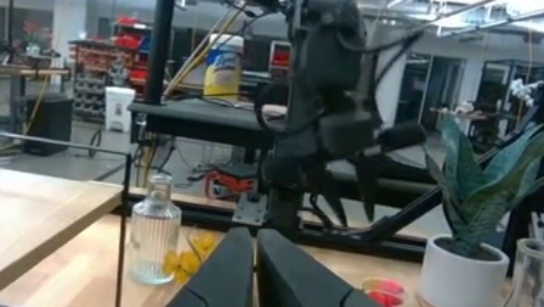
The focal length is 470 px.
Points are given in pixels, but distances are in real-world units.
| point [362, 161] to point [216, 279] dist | 48.8 centimetres |
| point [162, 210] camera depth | 53.7 centimetres |
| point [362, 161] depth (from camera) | 55.1 centimetres |
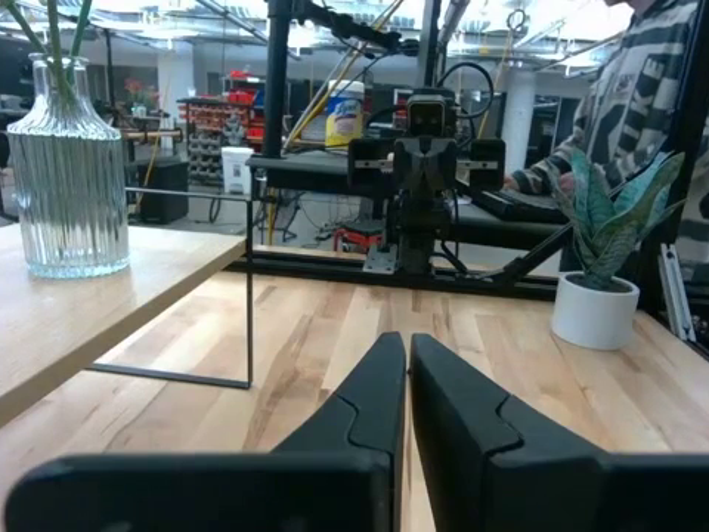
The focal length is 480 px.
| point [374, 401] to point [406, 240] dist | 68.9 centimetres |
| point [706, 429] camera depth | 43.3 centimetres |
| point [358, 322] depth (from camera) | 60.5 centimetres |
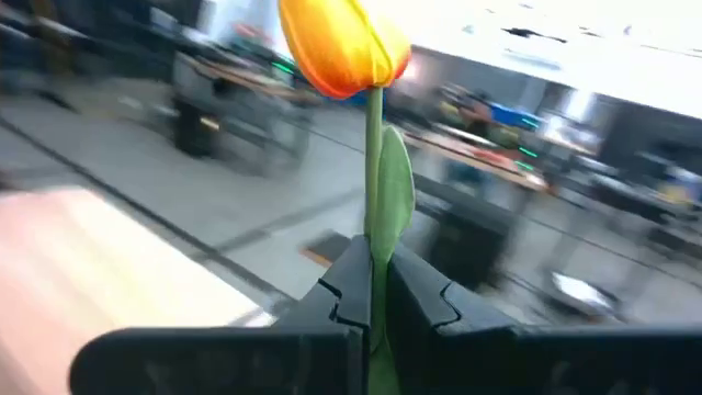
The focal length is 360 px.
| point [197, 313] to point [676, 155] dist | 299.9 centimetres |
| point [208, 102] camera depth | 345.3 centimetres |
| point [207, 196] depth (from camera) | 281.2 centimetres |
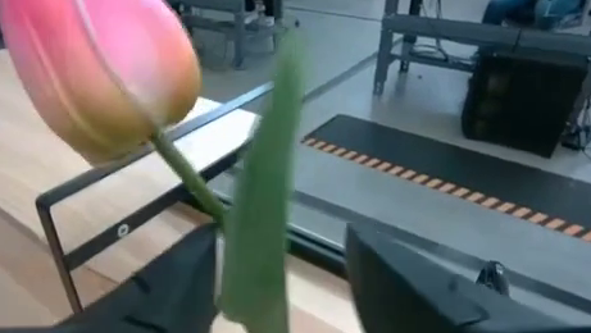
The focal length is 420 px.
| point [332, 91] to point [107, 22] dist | 304.3 centimetres |
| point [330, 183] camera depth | 205.6 centimetres |
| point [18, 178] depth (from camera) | 25.5 centimetres |
